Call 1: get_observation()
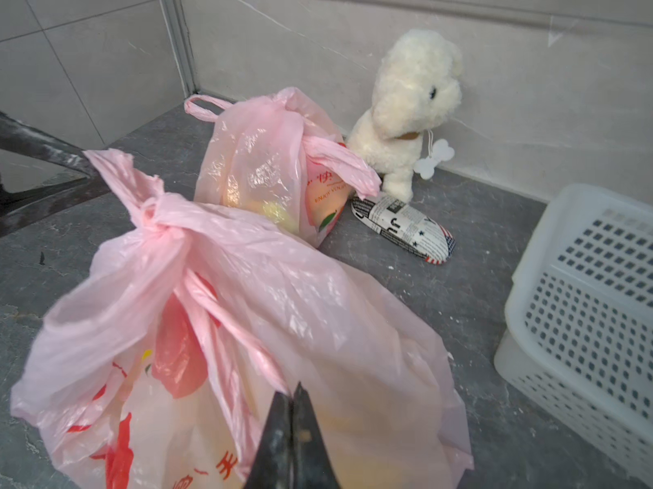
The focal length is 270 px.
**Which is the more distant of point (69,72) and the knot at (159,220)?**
Point (69,72)

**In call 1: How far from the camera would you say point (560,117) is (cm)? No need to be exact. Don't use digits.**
Forty-six centimetres

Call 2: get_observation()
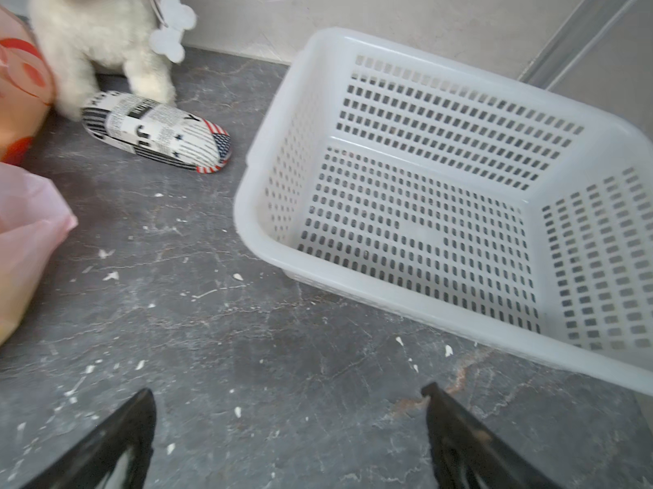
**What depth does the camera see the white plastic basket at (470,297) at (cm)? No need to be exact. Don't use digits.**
Thirty centimetres

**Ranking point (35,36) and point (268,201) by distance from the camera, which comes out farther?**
Point (35,36)

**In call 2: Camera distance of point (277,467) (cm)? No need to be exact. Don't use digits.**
Twenty centimetres

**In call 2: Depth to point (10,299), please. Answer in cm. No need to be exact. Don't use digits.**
Sixteen centimetres

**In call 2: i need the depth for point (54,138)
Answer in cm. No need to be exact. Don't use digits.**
Twenty-seven centimetres

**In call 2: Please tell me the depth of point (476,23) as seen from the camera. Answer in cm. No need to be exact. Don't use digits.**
Forty-two centimetres

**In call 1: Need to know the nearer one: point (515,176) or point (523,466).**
Point (523,466)

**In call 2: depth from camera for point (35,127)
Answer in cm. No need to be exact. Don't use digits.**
Twenty-two centimetres

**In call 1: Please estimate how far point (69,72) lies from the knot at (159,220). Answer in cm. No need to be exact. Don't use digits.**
Sixty-five centimetres

